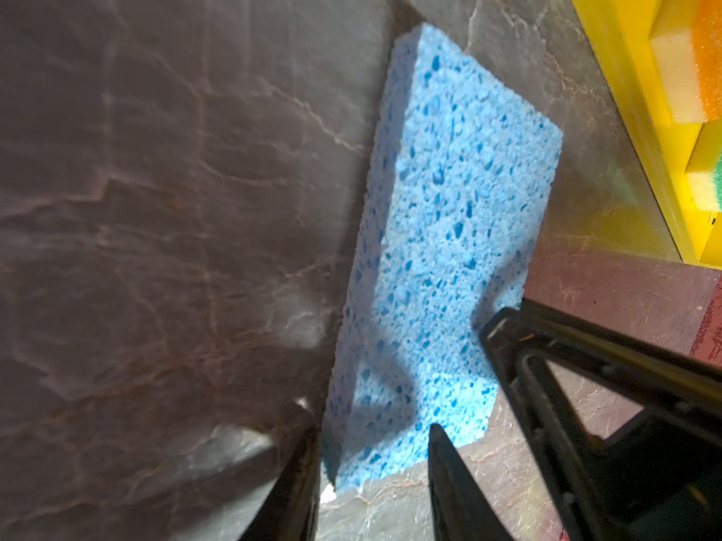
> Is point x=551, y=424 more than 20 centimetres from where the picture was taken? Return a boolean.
False
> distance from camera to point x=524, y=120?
The depth is 9.3 centimetres.
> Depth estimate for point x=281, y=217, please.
It's 7.7 centimetres away.
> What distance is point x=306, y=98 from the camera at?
About 7.3 centimetres from the camera.
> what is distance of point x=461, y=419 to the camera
Roughly 11.3 centimetres.
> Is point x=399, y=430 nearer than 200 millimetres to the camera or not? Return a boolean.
True
